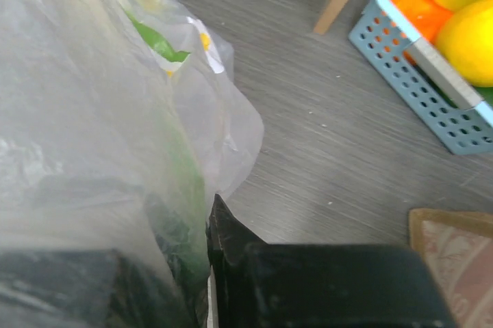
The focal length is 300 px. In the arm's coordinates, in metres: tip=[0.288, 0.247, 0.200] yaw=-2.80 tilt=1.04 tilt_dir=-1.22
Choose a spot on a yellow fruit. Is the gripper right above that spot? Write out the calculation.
Yellow fruit: at (465, 40)
Going straight down, the gripper lands at: (206, 206)
Error right in the picture ≈ 0.225 m
Error up in the picture ≈ 0.142 m
Picture right, in the arm's axes = (cos(yaw), sin(yaw)) = (cos(-2.80), sin(-2.80)) = (-0.942, -0.335)
Picture up, in the arm's axes = (-sin(yaw), cos(yaw)) = (0.335, -0.942)
Move = error right * picture right + error up * picture up = 0.225 * (-0.942, -0.335) + 0.142 * (0.335, -0.942) = (-0.164, -0.209) m
New position = tip + move = (0.288, 0.247) + (-0.164, -0.209) = (0.124, 0.038) m
Distance to move = sqrt((-0.164)^2 + (-0.209)^2) = 0.266 m
Lined up (within 0.02 m)? 0.266 >= 0.02, so no
